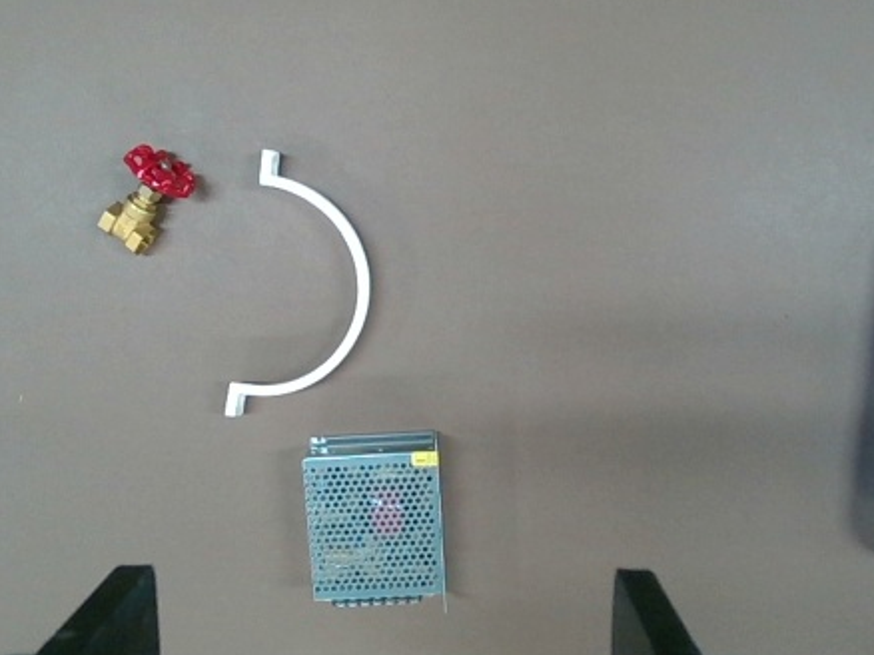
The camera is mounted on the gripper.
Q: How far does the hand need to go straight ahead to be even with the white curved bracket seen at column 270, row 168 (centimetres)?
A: 40.6cm.
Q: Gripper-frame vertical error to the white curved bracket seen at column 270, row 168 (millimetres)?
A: Up 135mm.
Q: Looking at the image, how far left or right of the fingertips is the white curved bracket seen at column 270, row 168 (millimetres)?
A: Left 108mm.
